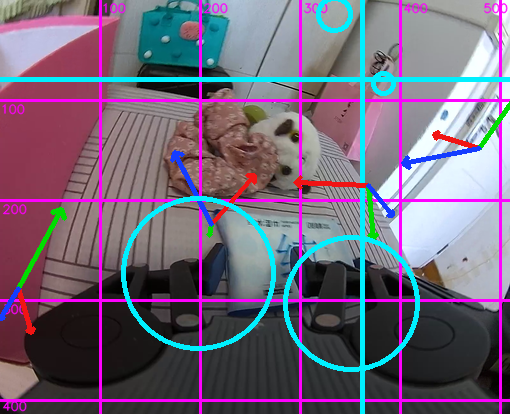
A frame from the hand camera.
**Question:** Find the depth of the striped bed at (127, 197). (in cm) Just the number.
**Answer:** 16.9

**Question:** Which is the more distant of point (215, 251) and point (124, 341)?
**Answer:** point (215, 251)

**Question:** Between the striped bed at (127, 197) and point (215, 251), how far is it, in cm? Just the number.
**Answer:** 9.3

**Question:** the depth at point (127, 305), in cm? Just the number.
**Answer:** 6.1

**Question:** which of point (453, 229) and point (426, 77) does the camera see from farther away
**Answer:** point (453, 229)

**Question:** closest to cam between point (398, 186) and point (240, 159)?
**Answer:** point (240, 159)

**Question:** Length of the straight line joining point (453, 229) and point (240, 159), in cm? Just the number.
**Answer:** 141.6

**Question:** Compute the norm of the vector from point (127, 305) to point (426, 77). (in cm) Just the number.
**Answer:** 87.5

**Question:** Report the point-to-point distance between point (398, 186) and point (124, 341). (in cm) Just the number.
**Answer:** 86.9

